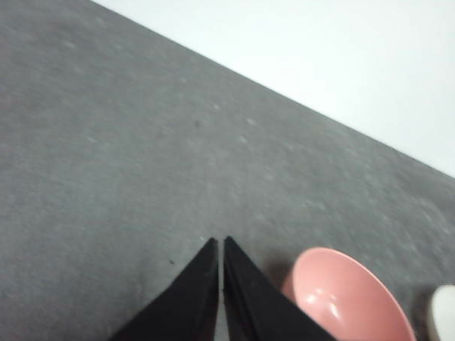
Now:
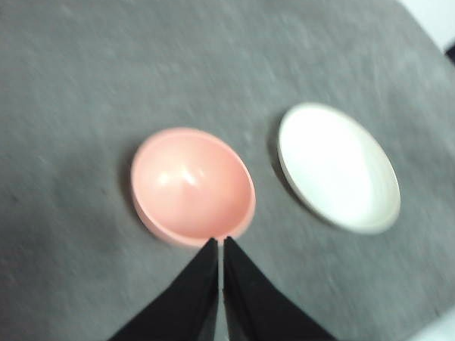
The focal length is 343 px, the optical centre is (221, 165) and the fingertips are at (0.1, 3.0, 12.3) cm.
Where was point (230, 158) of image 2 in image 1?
[383, 293]
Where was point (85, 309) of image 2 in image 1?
out of view
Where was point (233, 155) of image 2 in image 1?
[386, 291]
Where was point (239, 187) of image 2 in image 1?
[392, 328]
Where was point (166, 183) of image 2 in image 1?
[311, 302]
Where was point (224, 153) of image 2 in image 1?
[376, 287]
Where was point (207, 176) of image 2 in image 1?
[354, 310]
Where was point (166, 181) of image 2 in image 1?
[310, 301]
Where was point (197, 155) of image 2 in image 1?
[349, 283]
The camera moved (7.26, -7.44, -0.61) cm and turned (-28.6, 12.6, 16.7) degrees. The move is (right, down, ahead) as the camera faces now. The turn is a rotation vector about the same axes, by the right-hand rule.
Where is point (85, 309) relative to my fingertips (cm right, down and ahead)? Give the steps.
Same point in image 1: out of view, so can't triangulate
Depth ≈ 27.6 cm
Right of the camera = (x − centre x) × depth ÷ focal length = (85 − 221) × 27.6 ÷ 343 = -10.9 cm
Down from the camera = (y − centre y) × depth ÷ focal length = (309 − 165) × 27.6 ÷ 343 = 11.6 cm
Offset = (right, down, depth) − fingertips = (-10.9, 11.6, 27.6) − (0.1, 3.0, 12.3) = (-11.0, 8.6, 15.3) cm
Between the fingers? no
